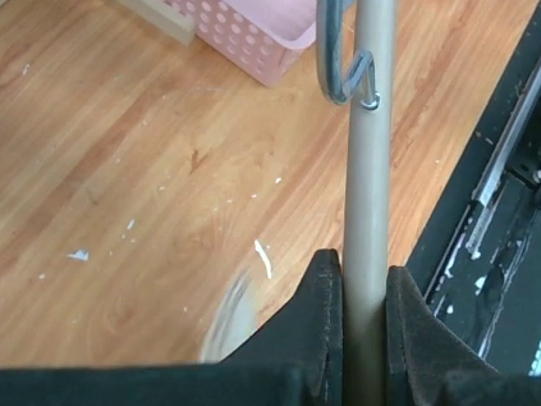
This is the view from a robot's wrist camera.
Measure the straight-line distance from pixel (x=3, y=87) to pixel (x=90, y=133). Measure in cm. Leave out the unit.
7.2
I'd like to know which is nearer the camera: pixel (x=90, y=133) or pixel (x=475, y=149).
pixel (x=90, y=133)
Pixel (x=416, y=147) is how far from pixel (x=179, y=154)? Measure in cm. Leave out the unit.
22.4
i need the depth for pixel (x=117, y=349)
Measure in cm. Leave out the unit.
42.4
